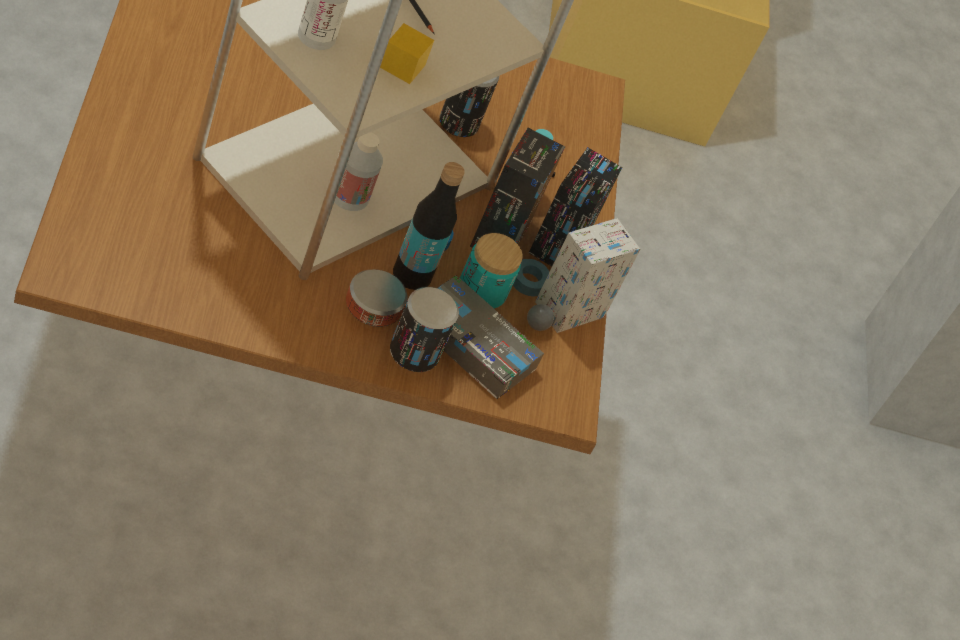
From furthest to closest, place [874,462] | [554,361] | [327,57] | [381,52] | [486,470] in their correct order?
[874,462] > [486,470] > [554,361] > [327,57] > [381,52]

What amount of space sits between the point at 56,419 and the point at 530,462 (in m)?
0.918

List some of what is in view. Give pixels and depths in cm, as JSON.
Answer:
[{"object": "cube", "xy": [406, 53], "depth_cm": 259.5}, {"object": "jar", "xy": [493, 267], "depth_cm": 274.6}]

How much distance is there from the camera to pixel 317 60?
2.606m

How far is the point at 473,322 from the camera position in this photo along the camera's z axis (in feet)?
8.996

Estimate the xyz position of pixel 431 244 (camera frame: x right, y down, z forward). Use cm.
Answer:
(-6.9, -10.8, 272.5)

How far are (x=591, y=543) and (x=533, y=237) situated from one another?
0.926 meters

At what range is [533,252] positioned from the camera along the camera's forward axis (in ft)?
9.544

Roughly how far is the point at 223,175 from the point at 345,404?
3.192ft

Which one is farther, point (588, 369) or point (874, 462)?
point (874, 462)

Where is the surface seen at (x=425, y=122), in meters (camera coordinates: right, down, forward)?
(-0.086, -0.313, 3.010)

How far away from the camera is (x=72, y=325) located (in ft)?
11.937

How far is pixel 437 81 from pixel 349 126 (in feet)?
0.617

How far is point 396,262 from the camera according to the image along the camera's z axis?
279.8cm

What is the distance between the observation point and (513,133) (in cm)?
287.9

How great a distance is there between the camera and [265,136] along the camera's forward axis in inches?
113.84

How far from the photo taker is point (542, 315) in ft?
9.164

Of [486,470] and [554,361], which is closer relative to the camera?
[554,361]
